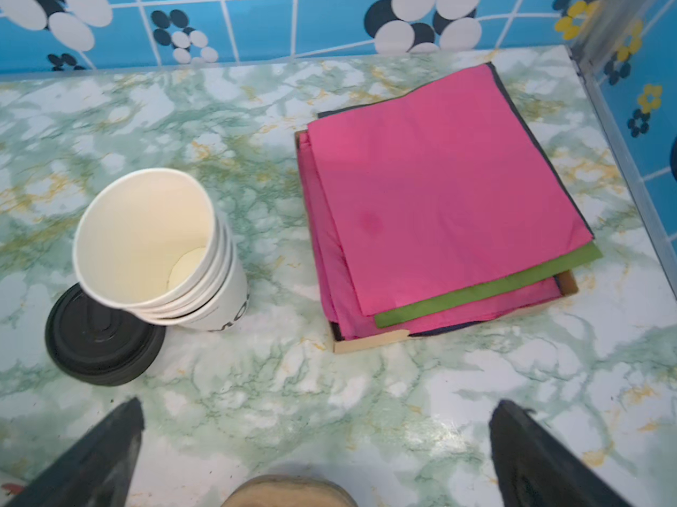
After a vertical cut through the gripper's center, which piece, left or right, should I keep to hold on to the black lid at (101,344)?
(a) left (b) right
a
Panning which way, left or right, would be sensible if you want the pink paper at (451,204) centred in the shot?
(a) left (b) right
b
